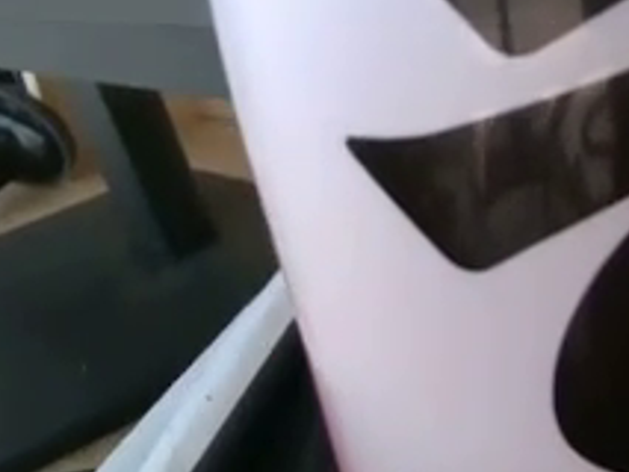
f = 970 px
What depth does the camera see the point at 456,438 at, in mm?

In this image, the depth of the point at 456,438 is roughly 70 millimeters.

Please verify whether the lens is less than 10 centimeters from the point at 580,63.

yep

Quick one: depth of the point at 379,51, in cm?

Relative to the camera, the point at 379,51 sits at a depth of 6 centimeters.

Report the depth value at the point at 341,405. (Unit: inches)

Looking through the camera, the point at 341,405 is about 3 inches away.

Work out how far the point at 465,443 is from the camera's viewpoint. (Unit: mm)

The point at 465,443 is at a depth of 70 millimeters.

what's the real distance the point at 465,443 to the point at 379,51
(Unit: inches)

In the real scene, the point at 465,443 and the point at 379,51 are separated by 1 inch, point to point.

